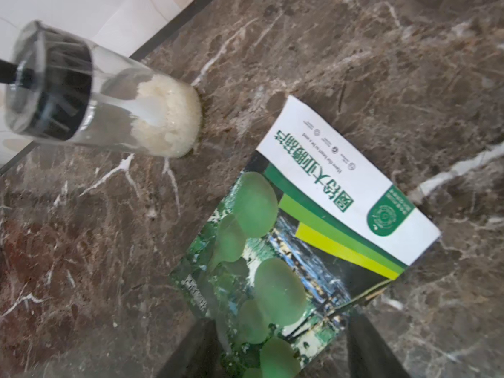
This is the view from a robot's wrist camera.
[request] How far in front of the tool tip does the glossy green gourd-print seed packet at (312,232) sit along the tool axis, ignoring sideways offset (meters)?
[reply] 0.080 meters
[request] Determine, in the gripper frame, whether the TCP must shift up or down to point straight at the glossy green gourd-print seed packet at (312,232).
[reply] down
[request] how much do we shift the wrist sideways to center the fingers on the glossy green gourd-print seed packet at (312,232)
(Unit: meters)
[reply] right by 0.018 meters
